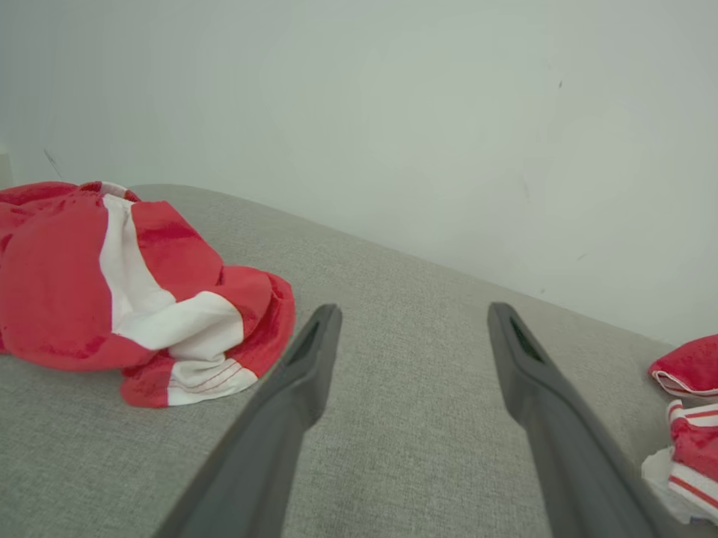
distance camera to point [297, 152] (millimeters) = 659
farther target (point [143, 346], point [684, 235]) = point [684, 235]
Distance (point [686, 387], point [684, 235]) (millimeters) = 442
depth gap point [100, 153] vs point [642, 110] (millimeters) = 223
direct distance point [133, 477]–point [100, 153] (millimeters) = 748
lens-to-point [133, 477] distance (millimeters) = 174
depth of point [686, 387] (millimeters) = 293
